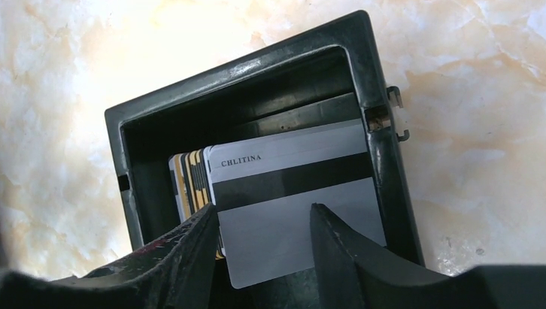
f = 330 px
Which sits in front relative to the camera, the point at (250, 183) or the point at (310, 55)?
The point at (310, 55).
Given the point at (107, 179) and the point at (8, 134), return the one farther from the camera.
The point at (8, 134).
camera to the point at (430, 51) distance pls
16.6 centimeters.
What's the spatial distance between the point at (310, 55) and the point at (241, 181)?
5.9 centimeters.
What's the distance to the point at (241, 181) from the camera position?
14.0 centimeters.
